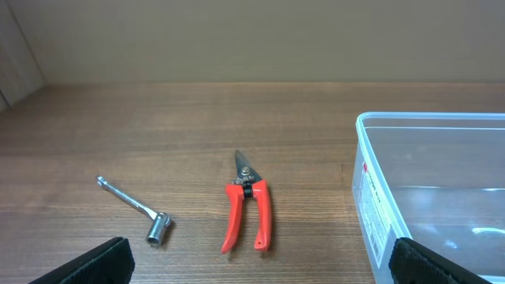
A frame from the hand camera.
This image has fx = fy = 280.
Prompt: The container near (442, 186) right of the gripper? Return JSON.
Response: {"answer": true}

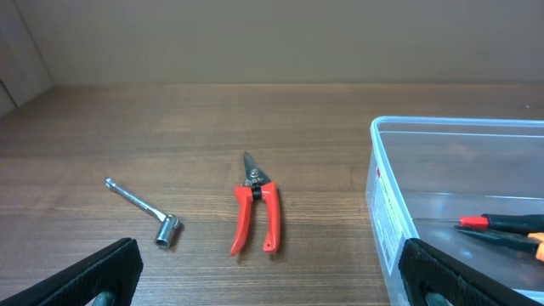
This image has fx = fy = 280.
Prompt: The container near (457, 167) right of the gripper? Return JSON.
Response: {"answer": true}

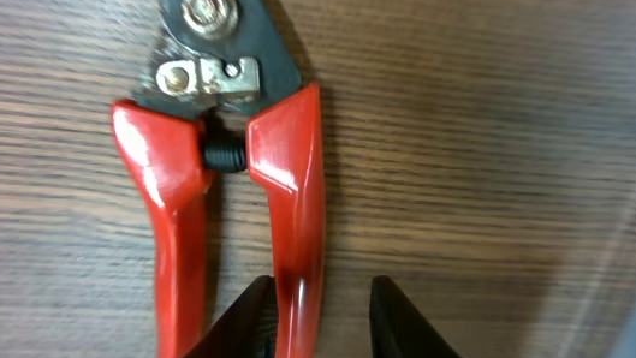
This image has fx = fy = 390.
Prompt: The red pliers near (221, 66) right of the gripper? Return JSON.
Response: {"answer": false}

